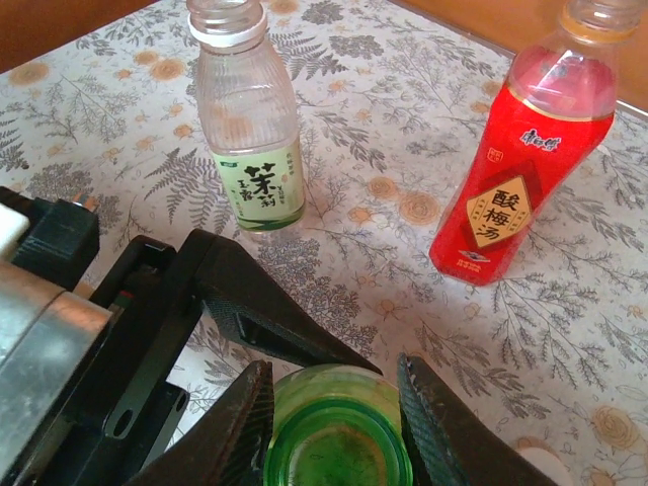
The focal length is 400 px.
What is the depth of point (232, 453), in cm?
6.1
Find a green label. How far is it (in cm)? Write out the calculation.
Position in the image: (260, 186)
Edge pixels: (227, 191), (301, 176)
Size in pixels = √((301 - 227)² + (191 - 176)²) = 76 px
Physical size ≈ 5.4 cm
Distance = focal length · physical size / size in pixels = 400 · 5.4 / 76 = 28.4 cm
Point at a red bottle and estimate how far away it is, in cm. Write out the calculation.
Position in the image: (527, 172)
Edge pixels: (490, 109), (584, 156)
Size in pixels = √((584 - 490)² + (156 - 109)²) = 105 px
Physical size ≈ 5.1 cm
Distance = focal length · physical size / size in pixels = 400 · 5.1 / 105 = 19.4 cm
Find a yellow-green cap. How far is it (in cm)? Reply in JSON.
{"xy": [339, 451], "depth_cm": 8.3}
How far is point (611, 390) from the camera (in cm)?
28.2
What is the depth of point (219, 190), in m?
0.385
